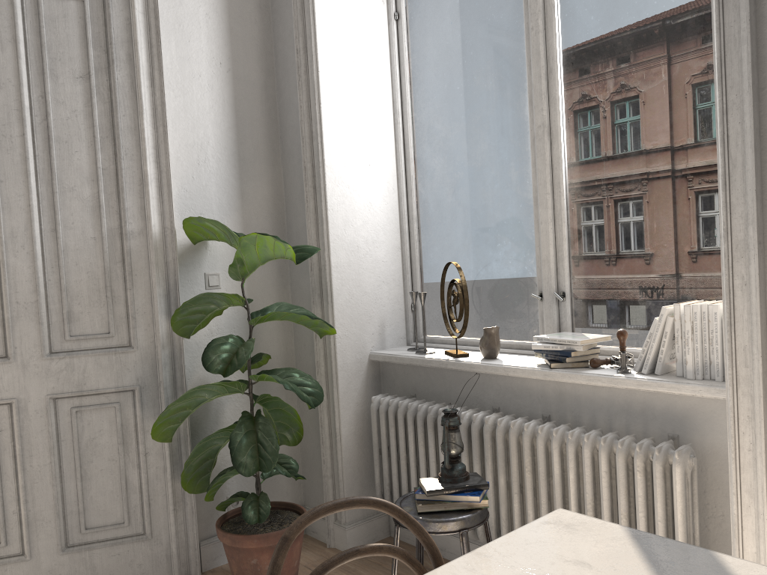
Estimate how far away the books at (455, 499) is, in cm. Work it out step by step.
Opposite edges: (415, 500), (488, 500)
Actual size ≈ 25.8 cm
Size in pixels = 488 − 415 = 73 px
Focal length ≈ 660 px
Depth = focal length × actual size / size in pixels = 660 × 25.8 / 73 = 233.3 cm
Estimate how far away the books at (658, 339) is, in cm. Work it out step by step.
Opposite edges: (669, 305), (647, 374)
Actual size ≈ 25.1 cm
Size in pixels = √((669 − 647)² + (374 − 305)²) = 72 px
Depth = focal length × actual size / size in pixels = 660 × 25.1 / 72 = 230.1 cm
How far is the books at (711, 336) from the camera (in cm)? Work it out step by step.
Opposite edges: (711, 301), (713, 379)
Actual size ≈ 25.8 cm
Size in pixels = √((713 − 711)² + (379 − 301)²) = 78 px
Depth = focal length × actual size / size in pixels = 660 × 25.8 / 78 = 218.3 cm
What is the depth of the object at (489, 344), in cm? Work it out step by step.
Opposite edges: (488, 327), (491, 359)
Actual size ≈ 14.0 cm
Size in pixels = √((491 − 488)² + (359 − 327)²) = 32 px
Depth = focal length × actual size / size in pixels = 660 × 14.0 / 32 = 288.8 cm
